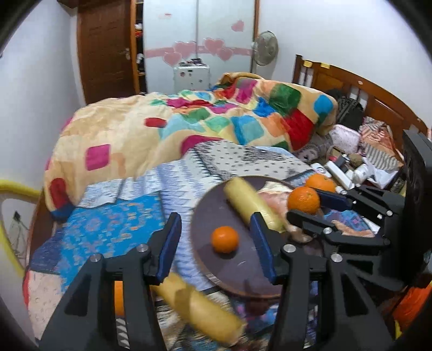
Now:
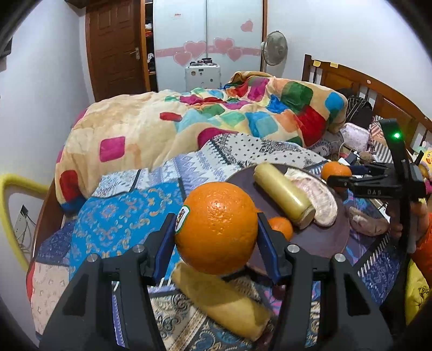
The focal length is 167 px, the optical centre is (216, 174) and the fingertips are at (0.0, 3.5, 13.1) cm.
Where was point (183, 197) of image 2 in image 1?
[161, 212]
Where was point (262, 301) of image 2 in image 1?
[236, 314]
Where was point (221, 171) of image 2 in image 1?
[200, 183]
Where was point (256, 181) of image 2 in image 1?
[227, 199]
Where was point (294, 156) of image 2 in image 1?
[276, 166]
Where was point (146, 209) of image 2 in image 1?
[127, 223]
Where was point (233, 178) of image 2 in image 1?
[210, 193]
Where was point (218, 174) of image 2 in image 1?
[196, 187]
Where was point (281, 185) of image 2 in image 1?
[252, 205]
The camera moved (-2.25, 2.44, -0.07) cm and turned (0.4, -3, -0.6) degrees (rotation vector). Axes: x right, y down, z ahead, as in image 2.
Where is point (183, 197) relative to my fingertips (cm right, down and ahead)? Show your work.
Same point in image 1: (161, 212)
Lens distortion: too large to triangulate
Depth by eye ~ 25.2 cm
Right of the camera ~ -5.1 cm
Down from the camera ~ 3.6 cm
From the fingertips = (right, down, depth) - fingertips = (-5.1, 3.6, 25.2) - (0.0, 3.5, 13.1) = (-5.1, 0.1, 12.1) cm
Would the fingertips close on that exact spot? no
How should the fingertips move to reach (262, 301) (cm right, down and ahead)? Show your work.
Same point in image 1: (236, 314)
Lens distortion: too large to triangulate
Depth by eye ~ 13.0 cm
Right of the camera ~ 4.8 cm
Down from the camera ~ 13.3 cm
From the fingertips = (right, down, depth) - fingertips = (4.8, 13.3, 13.0) - (0.0, 3.5, 13.1) = (4.8, 9.8, -0.1) cm
Would the fingertips close on that exact spot? no
